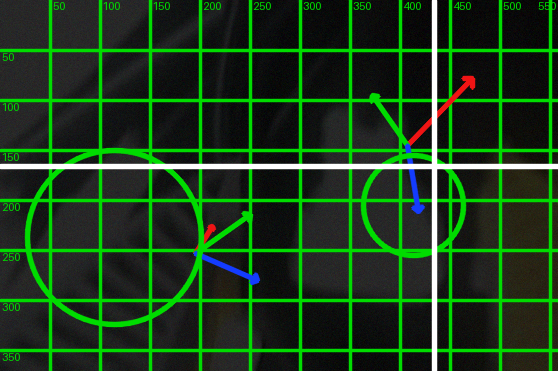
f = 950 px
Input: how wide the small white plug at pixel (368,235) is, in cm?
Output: 2.0 cm
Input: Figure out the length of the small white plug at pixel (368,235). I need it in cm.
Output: 2.9 cm
